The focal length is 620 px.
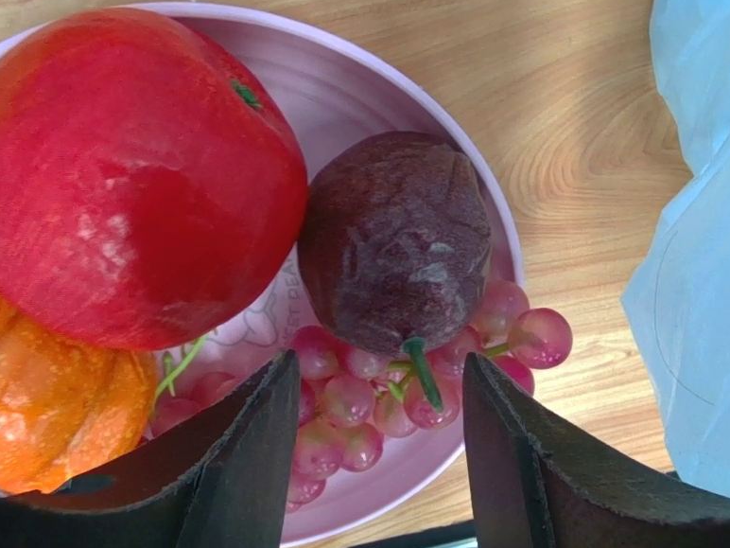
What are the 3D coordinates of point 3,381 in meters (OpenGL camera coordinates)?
(-0.082, -0.024, -0.140)

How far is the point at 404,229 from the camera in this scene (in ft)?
0.500

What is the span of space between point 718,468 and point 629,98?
0.426ft

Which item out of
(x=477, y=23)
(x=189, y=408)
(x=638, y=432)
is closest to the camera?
(x=477, y=23)

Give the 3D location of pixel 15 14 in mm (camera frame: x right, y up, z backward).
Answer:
(-96, 71, -172)

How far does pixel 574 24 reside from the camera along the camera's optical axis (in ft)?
0.620

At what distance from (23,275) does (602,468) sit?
0.374 feet

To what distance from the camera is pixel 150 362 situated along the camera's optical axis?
17.6 centimetres

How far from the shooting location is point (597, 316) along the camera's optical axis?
243 millimetres

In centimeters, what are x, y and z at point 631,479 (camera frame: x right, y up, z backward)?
(3.3, -2.5, -7.4)

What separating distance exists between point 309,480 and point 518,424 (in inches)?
4.94

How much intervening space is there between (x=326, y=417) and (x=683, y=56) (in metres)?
0.156

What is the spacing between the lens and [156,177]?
123mm

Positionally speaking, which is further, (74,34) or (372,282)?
(372,282)

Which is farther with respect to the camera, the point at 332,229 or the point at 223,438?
the point at 332,229

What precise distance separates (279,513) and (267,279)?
5.7 cm

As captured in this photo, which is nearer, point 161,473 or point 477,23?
point 161,473

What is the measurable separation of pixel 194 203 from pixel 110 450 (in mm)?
75

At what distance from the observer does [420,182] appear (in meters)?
0.157

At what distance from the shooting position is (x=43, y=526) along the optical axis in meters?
0.042

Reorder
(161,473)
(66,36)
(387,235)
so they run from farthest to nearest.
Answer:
(387,235), (66,36), (161,473)

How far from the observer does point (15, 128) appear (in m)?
0.117

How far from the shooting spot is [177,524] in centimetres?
6.0
